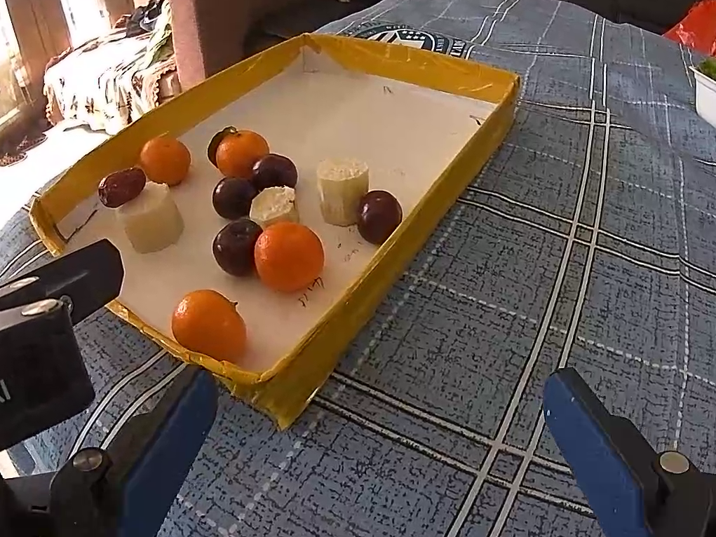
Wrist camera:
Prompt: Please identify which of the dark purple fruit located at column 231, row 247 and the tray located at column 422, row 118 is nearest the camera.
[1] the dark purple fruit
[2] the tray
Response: 1

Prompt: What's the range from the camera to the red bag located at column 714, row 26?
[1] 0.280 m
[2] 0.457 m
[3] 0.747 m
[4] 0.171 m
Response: 3

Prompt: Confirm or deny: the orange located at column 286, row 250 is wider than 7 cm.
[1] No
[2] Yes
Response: 1

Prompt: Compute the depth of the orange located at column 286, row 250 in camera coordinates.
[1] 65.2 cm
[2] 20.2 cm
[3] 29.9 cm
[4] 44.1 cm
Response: 2

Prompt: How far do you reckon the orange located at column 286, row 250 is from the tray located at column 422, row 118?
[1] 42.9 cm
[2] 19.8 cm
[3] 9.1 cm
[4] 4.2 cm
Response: 2

